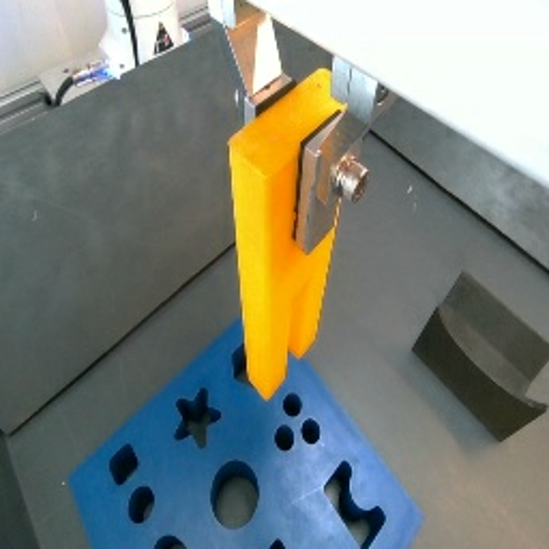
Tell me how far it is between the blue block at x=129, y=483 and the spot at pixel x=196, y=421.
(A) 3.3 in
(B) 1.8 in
(A)
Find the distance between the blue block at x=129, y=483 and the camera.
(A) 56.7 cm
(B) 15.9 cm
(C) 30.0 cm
(C)
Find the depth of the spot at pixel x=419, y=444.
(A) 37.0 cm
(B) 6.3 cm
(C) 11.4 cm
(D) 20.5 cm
(A)
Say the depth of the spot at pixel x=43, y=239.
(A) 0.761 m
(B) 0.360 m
(B)
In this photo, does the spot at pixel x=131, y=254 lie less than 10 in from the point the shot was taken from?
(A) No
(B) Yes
(A)
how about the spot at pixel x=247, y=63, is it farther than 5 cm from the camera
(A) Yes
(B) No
(A)
